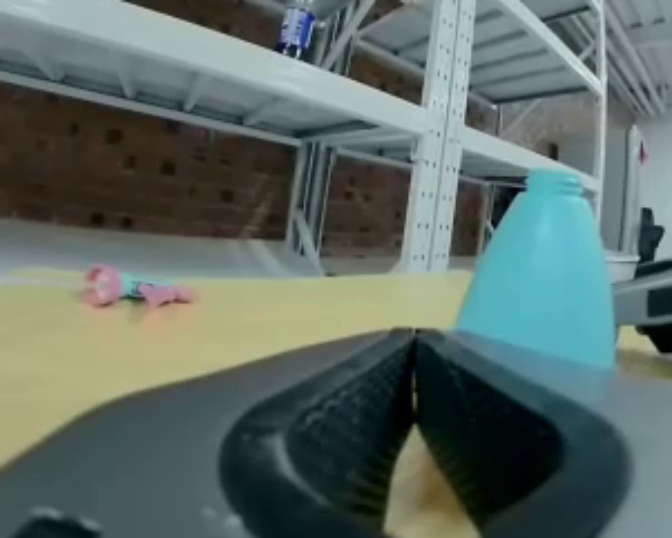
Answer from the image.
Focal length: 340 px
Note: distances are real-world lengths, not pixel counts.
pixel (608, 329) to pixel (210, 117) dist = 103.8 cm
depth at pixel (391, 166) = 134.2 cm
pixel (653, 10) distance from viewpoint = 152.2 cm
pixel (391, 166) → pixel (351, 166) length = 19.2 cm
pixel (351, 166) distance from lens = 126.3 cm
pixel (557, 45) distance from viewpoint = 74.4 cm
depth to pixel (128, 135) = 88.5 cm
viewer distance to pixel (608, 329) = 11.9 cm
